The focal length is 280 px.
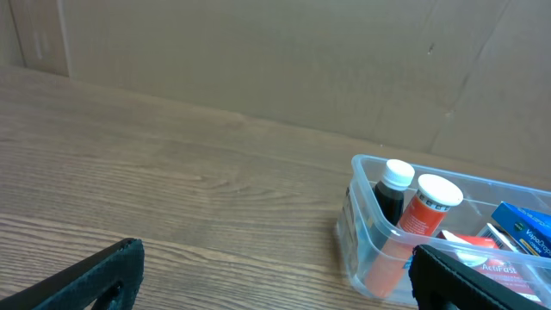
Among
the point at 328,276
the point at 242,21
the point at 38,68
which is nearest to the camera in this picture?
the point at 328,276

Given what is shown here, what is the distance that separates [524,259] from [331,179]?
261mm

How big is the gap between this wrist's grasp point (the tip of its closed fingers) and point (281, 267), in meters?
0.215

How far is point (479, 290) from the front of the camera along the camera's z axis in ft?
0.211

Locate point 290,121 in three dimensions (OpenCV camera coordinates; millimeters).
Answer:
(31, -75, 618)

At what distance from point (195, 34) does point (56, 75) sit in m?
0.314

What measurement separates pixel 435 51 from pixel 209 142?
0.465 meters

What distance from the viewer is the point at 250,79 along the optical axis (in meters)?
0.573

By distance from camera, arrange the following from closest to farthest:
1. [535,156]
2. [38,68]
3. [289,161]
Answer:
[289,161] → [38,68] → [535,156]

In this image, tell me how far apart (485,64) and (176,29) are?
60.9cm

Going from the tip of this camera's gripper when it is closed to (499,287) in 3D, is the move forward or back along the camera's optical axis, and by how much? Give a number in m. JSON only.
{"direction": "back", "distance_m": 0.030}

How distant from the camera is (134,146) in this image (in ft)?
1.389

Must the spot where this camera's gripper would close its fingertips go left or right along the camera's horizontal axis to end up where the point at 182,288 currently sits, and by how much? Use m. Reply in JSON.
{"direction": "left", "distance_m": 0.083}

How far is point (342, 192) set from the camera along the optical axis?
0.434m

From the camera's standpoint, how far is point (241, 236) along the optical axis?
0.317 metres

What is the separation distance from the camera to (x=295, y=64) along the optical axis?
0.557 metres

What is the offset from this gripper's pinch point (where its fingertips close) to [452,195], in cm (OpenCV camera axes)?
(13.4, -0.3, 11.5)

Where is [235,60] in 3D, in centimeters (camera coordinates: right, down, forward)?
(-8.2, -18.9, 55.5)

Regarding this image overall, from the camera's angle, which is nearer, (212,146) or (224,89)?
(212,146)

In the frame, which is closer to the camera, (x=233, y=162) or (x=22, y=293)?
(x=22, y=293)

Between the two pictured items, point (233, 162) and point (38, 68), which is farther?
point (38, 68)

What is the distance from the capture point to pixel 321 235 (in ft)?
1.133

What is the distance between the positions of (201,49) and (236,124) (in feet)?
0.525

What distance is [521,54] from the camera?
54.1 centimetres

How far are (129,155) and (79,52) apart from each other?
0.311m

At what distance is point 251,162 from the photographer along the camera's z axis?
45.3 cm

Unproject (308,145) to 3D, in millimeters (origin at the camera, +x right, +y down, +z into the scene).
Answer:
(63, -21, 547)
